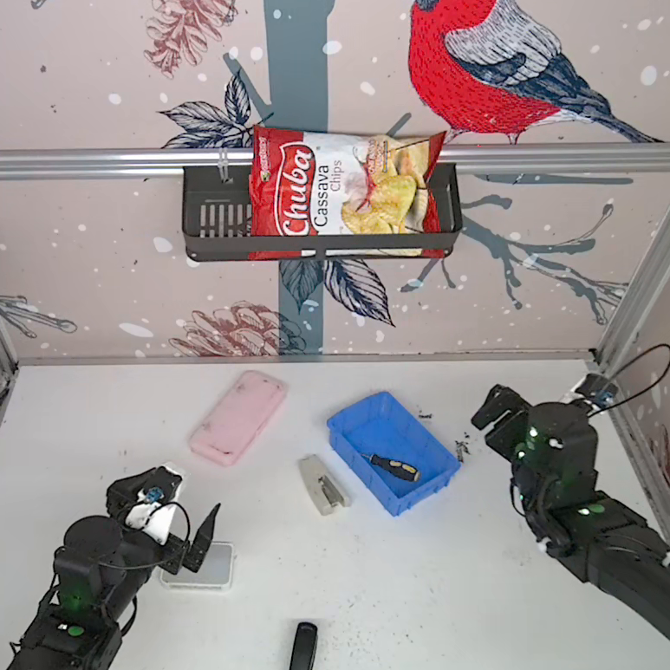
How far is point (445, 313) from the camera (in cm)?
120.6
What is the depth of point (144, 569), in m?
0.712
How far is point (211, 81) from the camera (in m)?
0.892
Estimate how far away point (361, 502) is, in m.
1.032
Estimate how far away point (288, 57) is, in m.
0.870
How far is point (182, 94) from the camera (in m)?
0.909
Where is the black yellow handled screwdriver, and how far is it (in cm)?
(406, 471), 103.6 cm
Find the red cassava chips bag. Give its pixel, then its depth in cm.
(306, 182), 89.1 cm
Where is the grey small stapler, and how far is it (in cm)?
(326, 495), 100.2 cm
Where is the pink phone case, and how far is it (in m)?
(224, 433), 1.099 m
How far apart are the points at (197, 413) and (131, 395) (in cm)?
14.2
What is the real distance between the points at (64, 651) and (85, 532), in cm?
11.3
